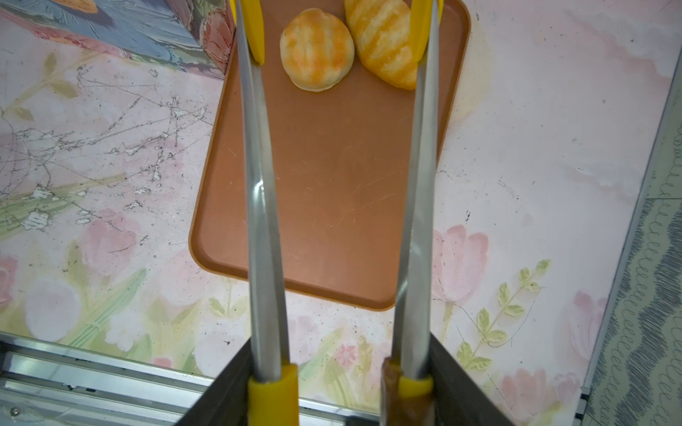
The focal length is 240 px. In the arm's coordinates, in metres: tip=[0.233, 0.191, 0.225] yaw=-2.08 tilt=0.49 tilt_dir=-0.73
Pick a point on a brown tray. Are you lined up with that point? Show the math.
Brown tray: at (342, 130)
Spot straight below the gripper: (320, 254)
Gap right in the image ≈ 0.025 m
Gap up in the image ≈ 0.144 m
Image right, in the arm's axes = (cos(yaw), sin(yaw)) = (cos(-2.08), sin(-2.08)) = (-0.487, -0.873)
Image up, in the arm's axes = (-sin(yaw), cos(yaw)) = (0.873, -0.487)
Move = gap right · image right + gap up · image up = 0.025 · (-0.487, -0.873) + 0.144 · (0.873, -0.487) = (0.114, -0.092) m
New position = tip + move = (0.233, 0.191) + (0.114, -0.092) = (0.347, 0.099) m
Length of the move = √(0.114² + (-0.092)²) = 0.146 m
Lined up (within 0.02 m)? 0.146 ≥ 0.02, so no
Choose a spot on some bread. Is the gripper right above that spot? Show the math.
Bread: at (377, 20)
Spot straight below the gripper: (320, 254)
Gap right in the image ≈ 0.056 m
Gap up in the image ≈ 0.240 m
Image right, in the arm's axes = (cos(yaw), sin(yaw)) = (cos(-2.08), sin(-2.08)) = (-0.487, -0.873)
Image up, in the arm's axes = (-sin(yaw), cos(yaw)) = (0.873, -0.487)
Move = gap right · image right + gap up · image up = 0.056 · (-0.487, -0.873) + 0.240 · (0.873, -0.487) = (0.182, -0.166) m
New position = tip + move = (0.233, 0.191) + (0.182, -0.166) = (0.415, 0.025) m
Length of the move = √(0.182² + (-0.166)²) = 0.246 m
Lined up (within 0.02 m)? 0.246 ≥ 0.02, so no
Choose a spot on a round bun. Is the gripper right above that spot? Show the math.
Round bun: at (316, 40)
Spot straight below the gripper: (320, 254)
Gap right in the image ≈ -0.008 m
Gap up in the image ≈ 0.213 m
Image right, in the arm's axes = (cos(yaw), sin(yaw)) = (cos(-2.08), sin(-2.08)) = (-0.487, -0.873)
Image up, in the arm's axes = (-sin(yaw), cos(yaw)) = (0.873, -0.487)
Move = gap right · image right + gap up · image up = -0.008 · (-0.487, -0.873) + 0.213 · (0.873, -0.487) = (0.190, -0.097) m
New position = tip + move = (0.233, 0.191) + (0.190, -0.097) = (0.423, 0.094) m
Length of the move = √(0.190² + (-0.097)²) = 0.213 m
Lined up (within 0.02 m)? 0.213 ≥ 0.02, so no
